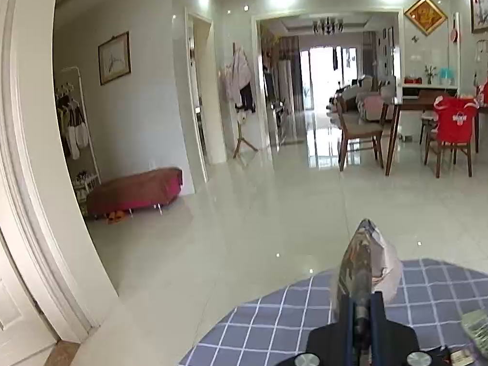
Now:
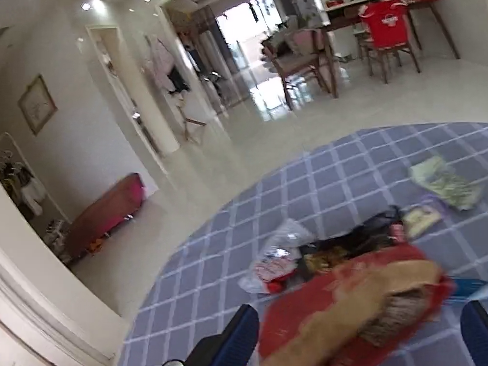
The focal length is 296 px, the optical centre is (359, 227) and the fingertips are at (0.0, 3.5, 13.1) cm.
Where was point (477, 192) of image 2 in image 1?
out of view
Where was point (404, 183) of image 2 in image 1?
[454, 325]
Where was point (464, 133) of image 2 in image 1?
out of view
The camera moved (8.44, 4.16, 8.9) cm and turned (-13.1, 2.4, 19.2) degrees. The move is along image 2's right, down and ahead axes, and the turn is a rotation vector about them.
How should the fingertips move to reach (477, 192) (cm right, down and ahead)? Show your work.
Same point in image 1: out of view, so can't triangulate
Estimated depth ~ 24.0 cm
Right of the camera ~ 10.2 cm
Down from the camera ~ -3.0 cm
From the fingertips = (right, down, depth) - fingertips = (10.2, -3.0, 24.0) - (0.0, 3.5, 13.1) = (10.2, -6.5, 10.9) cm
Would the fingertips close on that exact spot? no
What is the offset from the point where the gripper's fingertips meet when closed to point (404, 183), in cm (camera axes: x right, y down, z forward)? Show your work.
Same point in image 1: (454, 325)
Lens distortion: too large to triangulate
Estimated depth ~ 28.4 cm
Right of the camera = (x - centre x) * depth / focal length = (404 - 359) * 28.4 / 296 = 4.3 cm
Down from the camera = (y - centre y) * depth / focal length = (183 - 227) * 28.4 / 296 = -4.2 cm
From the fingertips = (right, down, depth) - fingertips = (4.3, -4.2, 28.4) - (0.0, 3.5, 13.1) = (4.3, -7.7, 15.3) cm
Would the fingertips close on that exact spot? no
